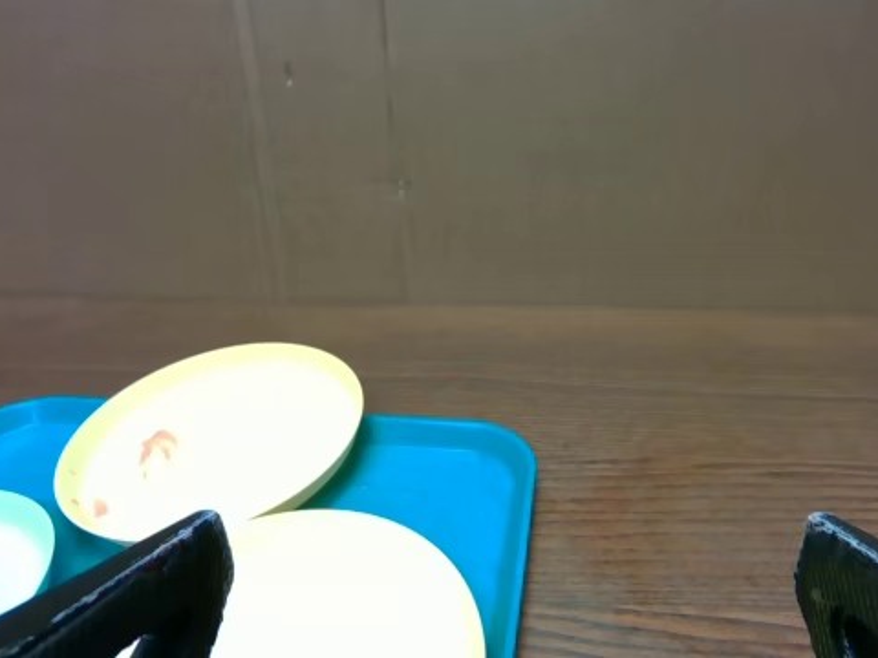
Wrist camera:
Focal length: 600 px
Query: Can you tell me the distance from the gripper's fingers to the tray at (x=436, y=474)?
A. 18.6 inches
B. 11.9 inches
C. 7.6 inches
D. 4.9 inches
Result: B.
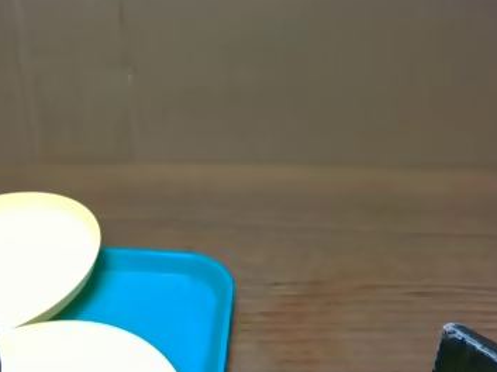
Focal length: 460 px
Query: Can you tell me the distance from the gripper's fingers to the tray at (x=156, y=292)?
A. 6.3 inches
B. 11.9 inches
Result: B.
